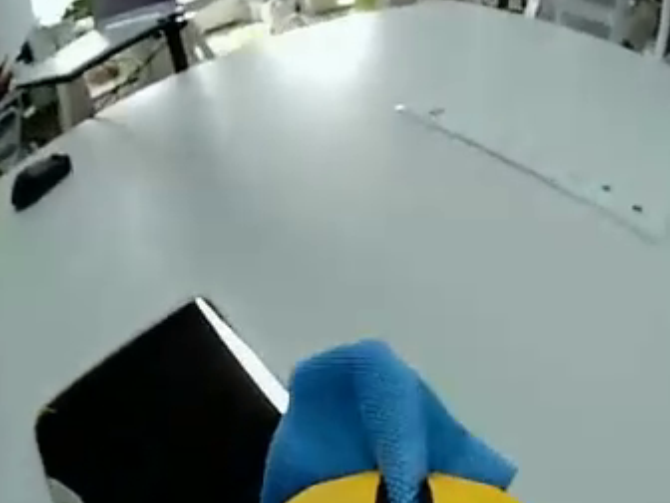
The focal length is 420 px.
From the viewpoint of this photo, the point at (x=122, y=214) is 37.4 cm away.
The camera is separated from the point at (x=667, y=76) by 54.2 cm.
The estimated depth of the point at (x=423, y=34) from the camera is 68.2 cm.
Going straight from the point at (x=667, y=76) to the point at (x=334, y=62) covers 59.8 cm.
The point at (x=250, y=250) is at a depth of 30.8 cm.
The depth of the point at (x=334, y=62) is 59.6 cm.
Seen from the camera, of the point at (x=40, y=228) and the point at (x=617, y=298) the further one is the point at (x=40, y=228).
